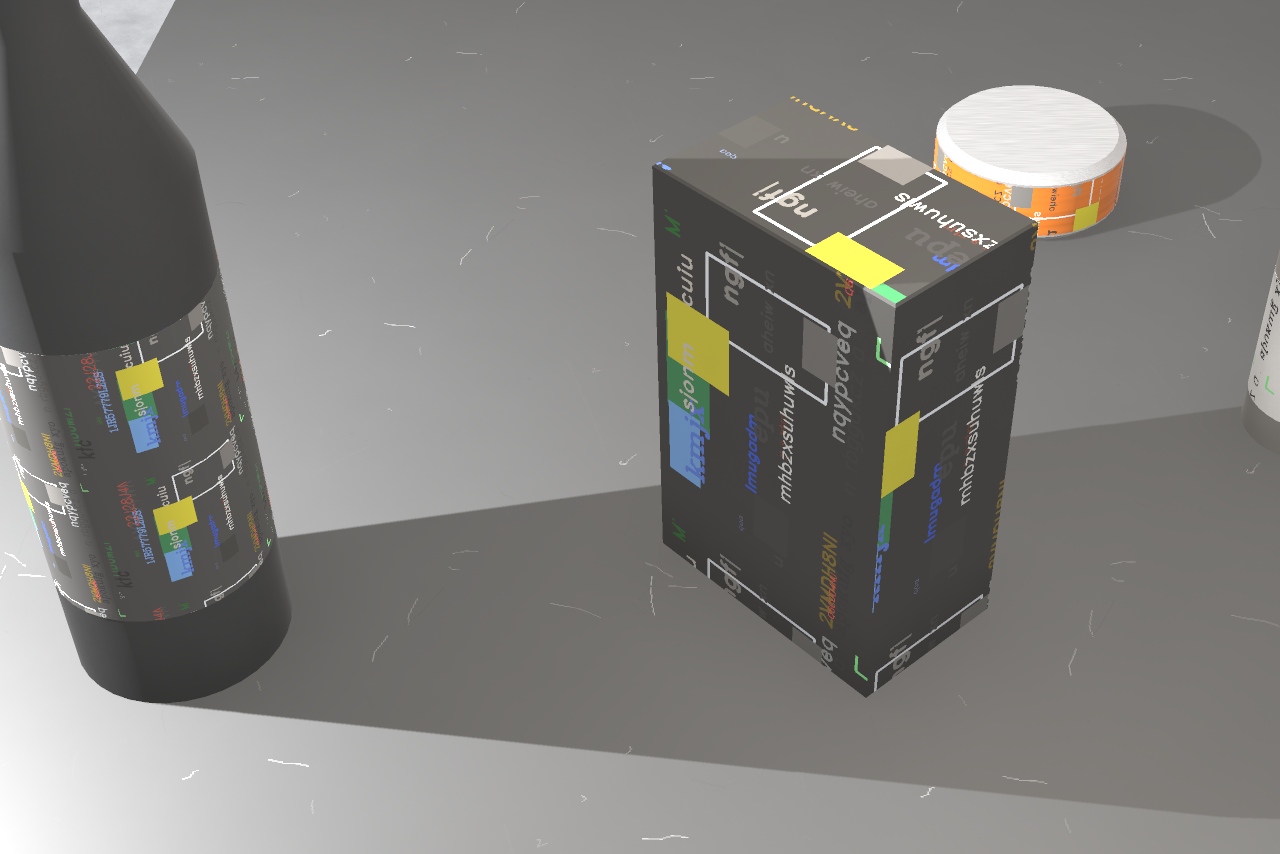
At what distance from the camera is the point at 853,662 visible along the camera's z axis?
24.09 inches

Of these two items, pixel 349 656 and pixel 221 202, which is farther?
pixel 221 202

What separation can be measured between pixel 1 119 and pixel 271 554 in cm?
18.8

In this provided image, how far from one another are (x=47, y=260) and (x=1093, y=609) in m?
0.370

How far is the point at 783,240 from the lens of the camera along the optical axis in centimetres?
53.8

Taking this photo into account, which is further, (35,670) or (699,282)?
(35,670)

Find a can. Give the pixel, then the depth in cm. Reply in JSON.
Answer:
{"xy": [1036, 154], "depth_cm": 81.1}

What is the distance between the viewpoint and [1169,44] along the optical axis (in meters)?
0.955

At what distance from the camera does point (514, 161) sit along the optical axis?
88.5 cm

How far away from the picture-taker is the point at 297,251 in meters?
0.831

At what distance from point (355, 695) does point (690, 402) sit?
0.152 metres

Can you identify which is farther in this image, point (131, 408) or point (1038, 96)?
point (1038, 96)

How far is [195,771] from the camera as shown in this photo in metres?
0.601

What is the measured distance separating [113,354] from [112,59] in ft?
0.276

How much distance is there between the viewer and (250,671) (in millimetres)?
632

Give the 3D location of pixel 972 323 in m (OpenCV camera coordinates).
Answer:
(0.099, -0.031, 0.544)

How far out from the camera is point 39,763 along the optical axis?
1.987 feet

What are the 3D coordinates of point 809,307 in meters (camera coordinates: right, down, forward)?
(0.050, -0.035, 0.542)
